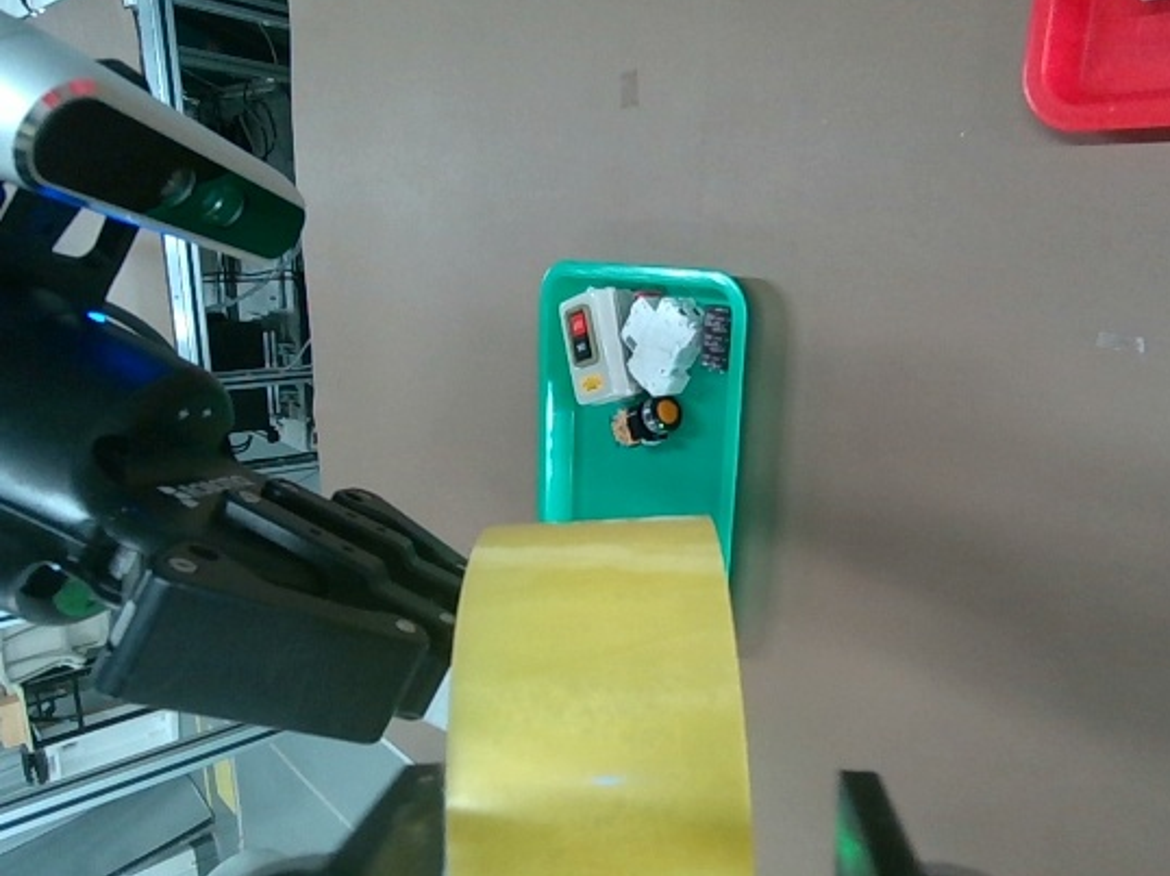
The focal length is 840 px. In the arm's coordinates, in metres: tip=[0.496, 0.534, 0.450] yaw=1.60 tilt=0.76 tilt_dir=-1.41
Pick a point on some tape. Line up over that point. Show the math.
Tape: at (601, 842)
Spot straight below the gripper: (646, 802)
Offset right in the picture ≈ 0.014 m, after correcting for the viewing angle (in raw pixels, the point is left of the landing spot)
Offset up in the picture ≈ 0.010 m, after correcting for the viewing angle (in raw pixels, the point is below the landing spot)
Picture right, in the arm's axes = (cos(yaw), sin(yaw)) = (cos(1.60), sin(1.60)) = (-0.029, 1.000)
Picture up, in the arm's axes = (-sin(yaw), cos(yaw)) = (-1.000, -0.029)
Move = offset right * picture right + offset up * picture up = 0.014 * (-0.029, 1.000) + 0.010 * (-1.000, -0.029) = (-0.010, 0.014) m
Goal = tip + move = (0.496, 0.534) + (-0.010, 0.014) = (0.486, 0.548) m
Distance to move = sqrt((-0.010)^2 + 0.014^2) = 0.017 m
Lined up before moving (within 0.02 m)? 0.017 < 0.02, so yes
